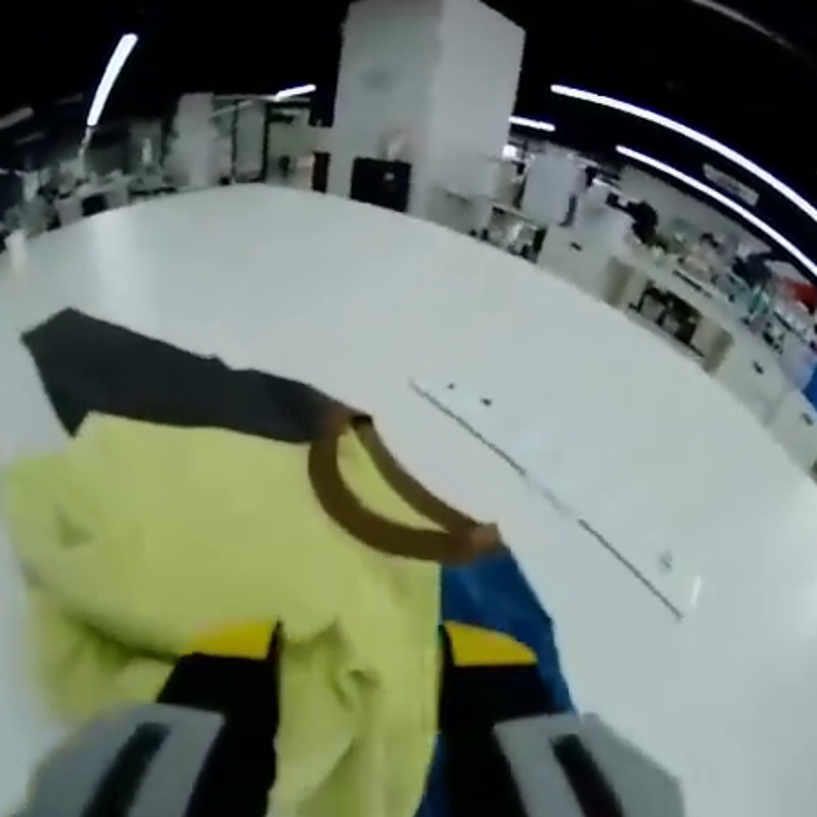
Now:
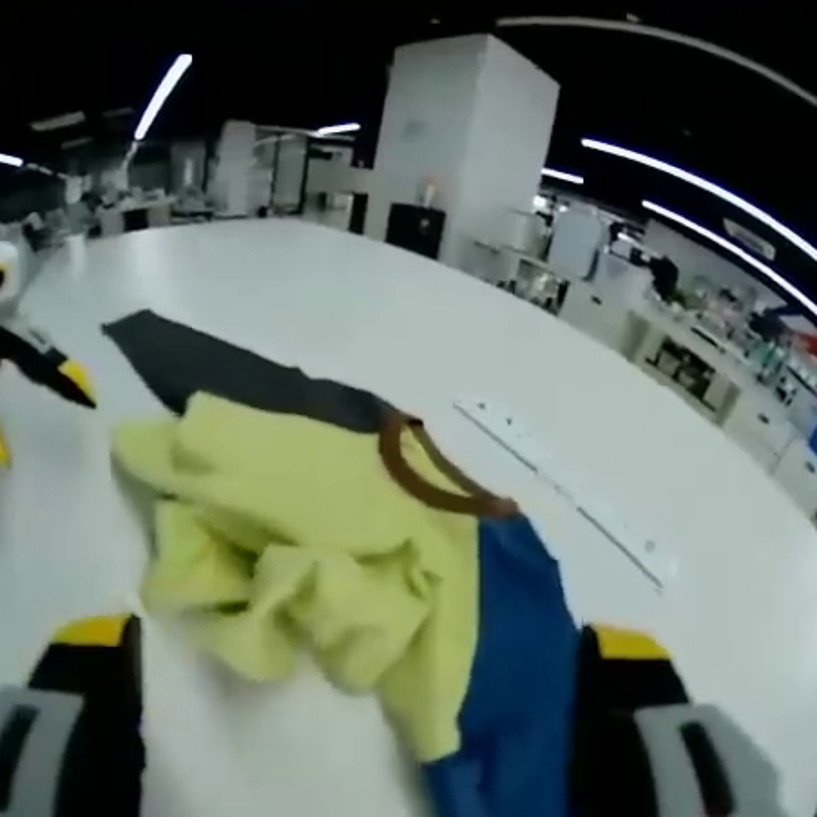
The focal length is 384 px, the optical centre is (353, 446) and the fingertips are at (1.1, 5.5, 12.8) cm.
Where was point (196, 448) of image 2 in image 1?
[75, 504]
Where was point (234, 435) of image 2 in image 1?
[124, 475]
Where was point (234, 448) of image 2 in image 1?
[122, 496]
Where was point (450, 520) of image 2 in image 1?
[400, 567]
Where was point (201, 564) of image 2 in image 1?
[75, 673]
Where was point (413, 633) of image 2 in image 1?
[335, 767]
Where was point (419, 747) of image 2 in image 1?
out of view
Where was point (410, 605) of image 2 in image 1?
[333, 725]
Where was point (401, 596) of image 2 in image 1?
[323, 708]
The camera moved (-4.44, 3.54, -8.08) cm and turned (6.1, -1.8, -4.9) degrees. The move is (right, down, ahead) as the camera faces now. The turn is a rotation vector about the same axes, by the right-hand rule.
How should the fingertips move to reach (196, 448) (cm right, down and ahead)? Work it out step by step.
Match in image 1: (75, 504)
Lens distortion: too large to triangulate
Depth ≈ 24.7 cm
Right of the camera ≈ -10.7 cm
Down from the camera ≈ 0.1 cm
From the fingertips = (right, down, depth) − fingertips = (-10.7, 0.1, 24.7) − (1.1, 5.5, 12.8) = (-11.8, -5.4, 11.9) cm
If I closed now, would that point be between the fingertips? no
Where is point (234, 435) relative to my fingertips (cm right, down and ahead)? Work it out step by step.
Match in image 1: (124, 475)
Lens distortion: too large to triangulate
Depth ≈ 28.1 cm
Right of the camera ≈ -9.0 cm
Down from the camera ≈ -0.8 cm
From the fingertips = (right, down, depth) − fingertips = (-9.0, -0.8, 28.1) − (1.1, 5.5, 12.8) = (-10.1, -6.3, 15.3) cm
If I closed now, would that point be between the fingertips? no
